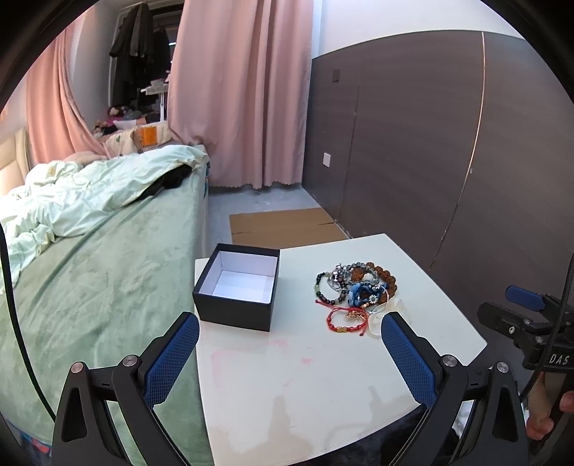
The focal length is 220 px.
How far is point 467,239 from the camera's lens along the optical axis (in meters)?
0.549

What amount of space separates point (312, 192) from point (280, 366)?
1.592m

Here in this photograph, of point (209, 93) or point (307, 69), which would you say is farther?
point (307, 69)

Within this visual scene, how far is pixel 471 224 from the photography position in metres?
0.526

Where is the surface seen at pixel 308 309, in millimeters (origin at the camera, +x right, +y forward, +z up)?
(30, 320, -91)

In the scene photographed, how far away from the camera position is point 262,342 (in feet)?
0.882

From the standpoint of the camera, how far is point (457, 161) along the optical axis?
20.85 inches

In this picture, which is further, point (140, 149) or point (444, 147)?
point (140, 149)

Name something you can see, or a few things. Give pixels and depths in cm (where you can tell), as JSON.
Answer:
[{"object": "white table", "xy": [287, 376], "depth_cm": 23.1}, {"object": "dark bead bracelet", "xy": [325, 289]}, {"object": "black box", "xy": [237, 287], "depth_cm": 34.4}]

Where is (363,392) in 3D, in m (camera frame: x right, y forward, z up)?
(0.090, 0.213, -0.172)

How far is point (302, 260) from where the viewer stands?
41.5 centimetres

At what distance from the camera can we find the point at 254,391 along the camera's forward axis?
211 mm

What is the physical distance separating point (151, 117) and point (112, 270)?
1831 millimetres

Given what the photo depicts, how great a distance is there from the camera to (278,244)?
1188 millimetres

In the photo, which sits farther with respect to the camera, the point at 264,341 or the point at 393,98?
the point at 393,98

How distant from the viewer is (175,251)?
0.414 meters

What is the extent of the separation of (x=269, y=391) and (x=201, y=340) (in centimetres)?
11.2

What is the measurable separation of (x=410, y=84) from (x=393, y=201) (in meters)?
0.537
